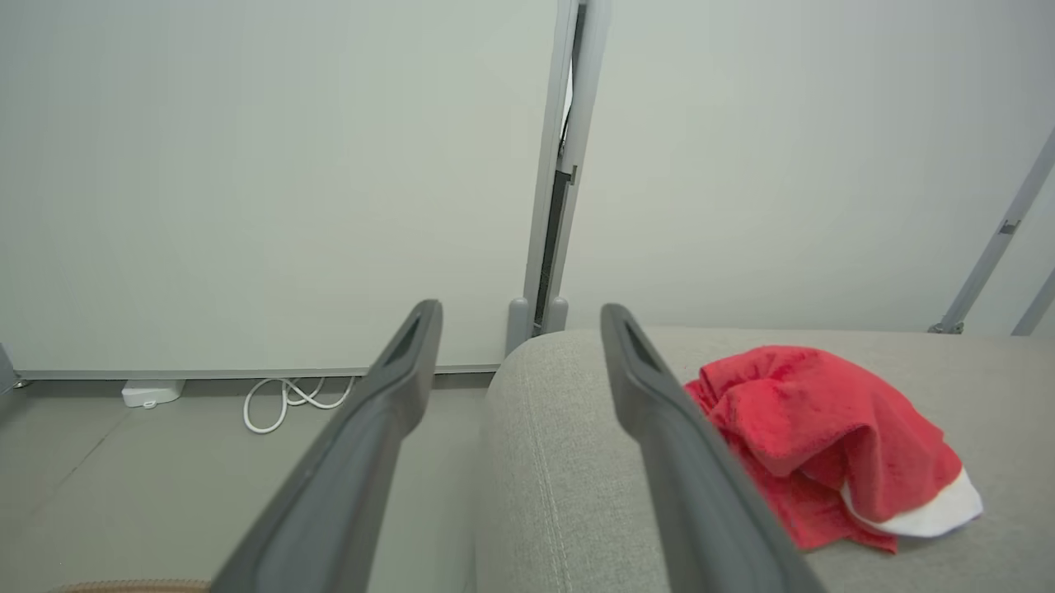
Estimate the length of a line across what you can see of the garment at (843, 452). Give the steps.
Actual size ≈ 14.1 cm
Endpoints: (768, 346), (903, 537)
Size in the image = √((903 - 768)² + (537 - 346)²) = 234 px
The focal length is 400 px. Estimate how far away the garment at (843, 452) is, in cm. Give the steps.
Distance = focal length × actual size / size in the image = 400 × 14.1 / 234 = 24.1 cm
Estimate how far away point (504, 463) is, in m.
0.37
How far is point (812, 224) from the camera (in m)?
0.81
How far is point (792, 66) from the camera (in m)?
0.65
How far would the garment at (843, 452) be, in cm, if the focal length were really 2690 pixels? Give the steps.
Distance = focal length × actual size / size in the image = 2690 × 14.1 / 234 = 162.1 cm
